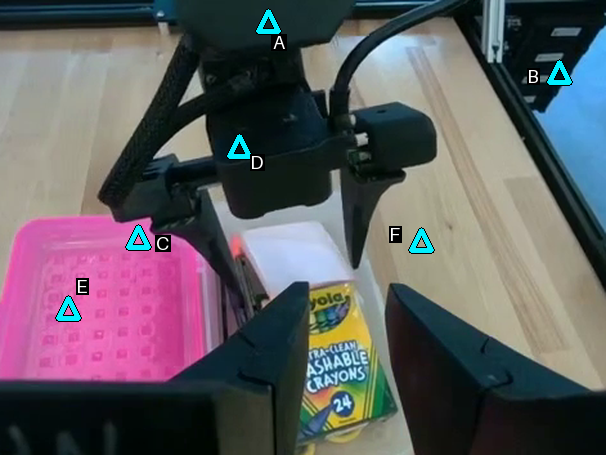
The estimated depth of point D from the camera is seven inches.
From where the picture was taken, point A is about six inches away.
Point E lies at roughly thirteen inches from the camera.
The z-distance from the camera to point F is fifteen inches.
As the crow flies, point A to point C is eleven inches.
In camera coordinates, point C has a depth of fifteen inches.
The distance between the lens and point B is twenty-seven inches.
